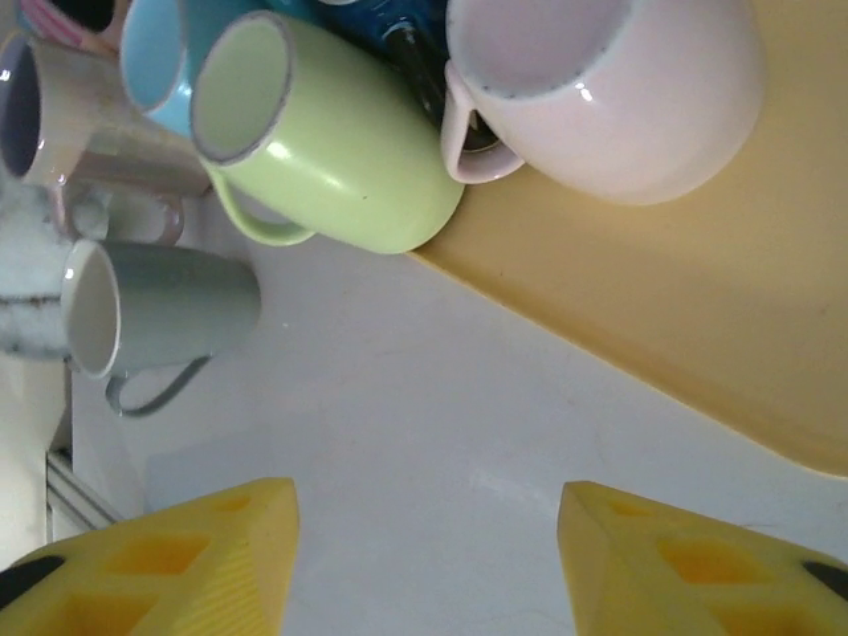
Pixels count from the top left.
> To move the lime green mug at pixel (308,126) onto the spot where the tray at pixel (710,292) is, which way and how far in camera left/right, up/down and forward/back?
right 14.9 cm, down 5.7 cm, forward 1.6 cm
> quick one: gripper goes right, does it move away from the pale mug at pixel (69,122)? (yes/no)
yes
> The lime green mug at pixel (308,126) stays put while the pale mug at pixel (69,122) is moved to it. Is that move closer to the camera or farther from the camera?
closer
